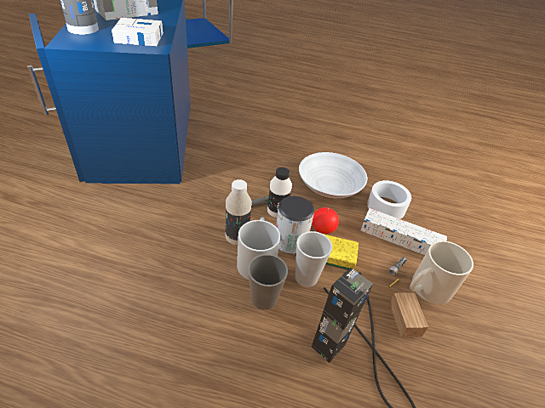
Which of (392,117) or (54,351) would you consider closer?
(54,351)

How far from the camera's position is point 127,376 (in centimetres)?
62.2

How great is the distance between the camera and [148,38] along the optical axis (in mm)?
767

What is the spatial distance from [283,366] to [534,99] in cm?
152.3

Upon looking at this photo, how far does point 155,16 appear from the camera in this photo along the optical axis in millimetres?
903

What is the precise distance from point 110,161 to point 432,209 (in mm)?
804

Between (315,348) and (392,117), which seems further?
(392,117)

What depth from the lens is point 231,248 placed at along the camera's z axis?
32.96 inches

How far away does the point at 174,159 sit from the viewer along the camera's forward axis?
3.030ft

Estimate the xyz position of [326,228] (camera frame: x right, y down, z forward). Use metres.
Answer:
(0.120, 0.054, 0.860)

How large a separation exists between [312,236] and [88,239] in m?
0.473

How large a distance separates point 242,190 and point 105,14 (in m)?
0.507

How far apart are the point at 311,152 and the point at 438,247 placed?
1.563ft

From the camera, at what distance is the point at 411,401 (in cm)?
62.9

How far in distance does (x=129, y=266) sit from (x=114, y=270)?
2.8cm

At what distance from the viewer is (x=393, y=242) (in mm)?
890

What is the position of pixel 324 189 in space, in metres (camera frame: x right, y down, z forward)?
(0.134, -0.036, 1.004)

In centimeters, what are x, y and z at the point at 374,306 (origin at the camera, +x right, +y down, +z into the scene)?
(20.1, 20.2, 76.2)

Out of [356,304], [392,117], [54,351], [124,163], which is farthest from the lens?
[392,117]

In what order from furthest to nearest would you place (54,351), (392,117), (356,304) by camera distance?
(392,117) > (54,351) > (356,304)

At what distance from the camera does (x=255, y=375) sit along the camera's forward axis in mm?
643

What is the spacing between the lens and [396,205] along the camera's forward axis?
3.011 feet
